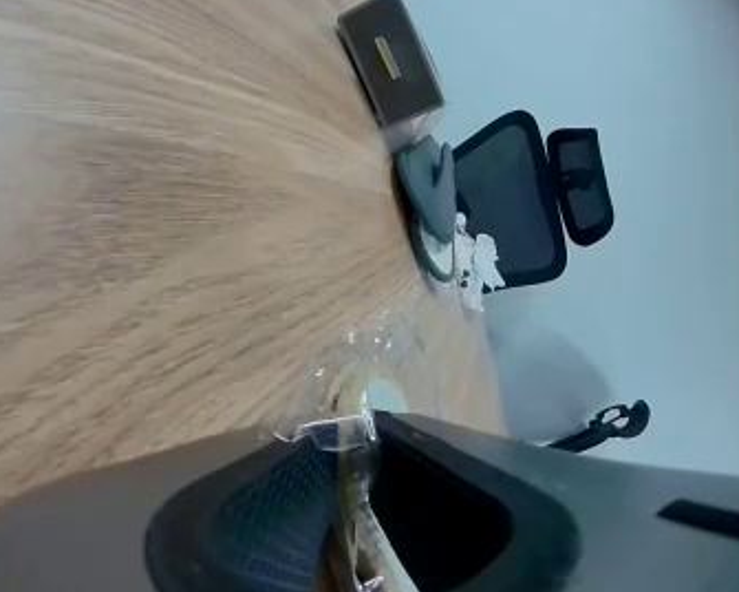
Which has the larger depth value, the surface at (420, 5) or the surface at (336, 3)? the surface at (420, 5)
Could you estimate how far the surface at (418, 250) is from the camera, in cm? about 30.0cm
Who's closer to the camera, the surface at (73, 177) or the surface at (453, 65)? the surface at (73, 177)
How far back from the lens is the surface at (634, 237), in cm? about 118.4cm
Please tell me the depth of the surface at (488, 323) as seen from the camera. (Unit: cm) about 147.1cm
Distance, the surface at (634, 237) to the surface at (420, 5), in cm? about 141.8cm
